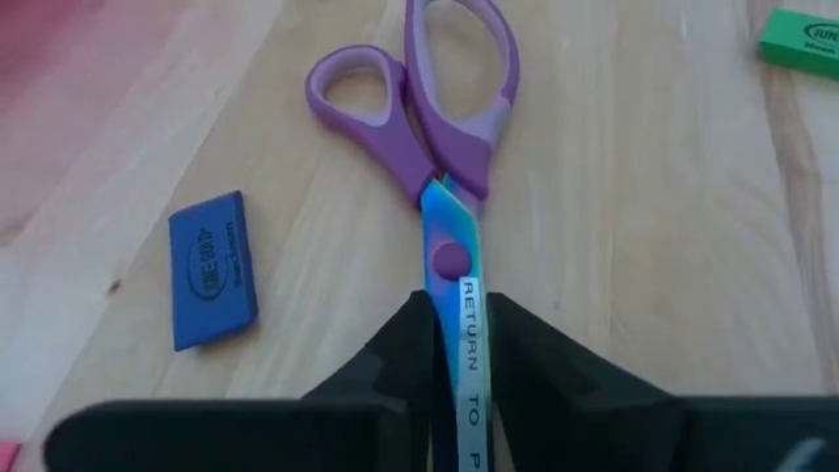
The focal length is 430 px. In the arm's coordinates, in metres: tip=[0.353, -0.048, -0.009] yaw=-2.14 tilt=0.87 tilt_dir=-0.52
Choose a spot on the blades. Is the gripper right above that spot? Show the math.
Blades: at (462, 348)
Going straight down, the gripper lands at: (462, 313)
Offset right in the image ≈ -0.001 m
Offset up in the image ≈ -0.011 m
Image right, in the arm's axes = (cos(yaw), sin(yaw)) = (cos(-2.14), sin(-2.14)) = (-0.539, -0.842)
Image up, in the arm's axes = (-sin(yaw), cos(yaw)) = (0.842, -0.539)
Move = offset right × image right + offset up × image up = -0.001 × (-0.539, -0.842) + (-0.011) × (0.842, -0.539) = (-0.009, 0.007) m
Target = tip + move = (0.353, -0.048) + (-0.009, 0.007) = (0.344, -0.041) m
Distance to move = √((-0.009)² + 0.007²) = 0.011 m
Lined up (within 0.02 m)? 0.011 < 0.02, so yes
